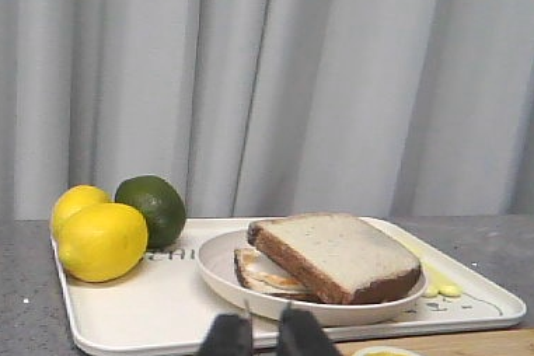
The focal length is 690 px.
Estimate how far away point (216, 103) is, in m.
0.764
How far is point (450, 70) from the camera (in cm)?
88.2
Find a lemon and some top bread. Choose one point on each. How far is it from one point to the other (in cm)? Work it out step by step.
Lemon: at (103, 240), depth ≈ 54.3 cm
Top bread: at (337, 254), depth ≈ 54.1 cm
Offset across the image ≈ 18.5 cm
Depth offset = 54.3 - 54.1 = 0.2 cm
Total distance = √(offset across the image² + depth offset²) = √(18.5² + 0.2²) = 18.5 cm
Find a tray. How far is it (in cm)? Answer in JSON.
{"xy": [156, 311], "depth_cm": 52.6}
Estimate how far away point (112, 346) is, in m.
0.446
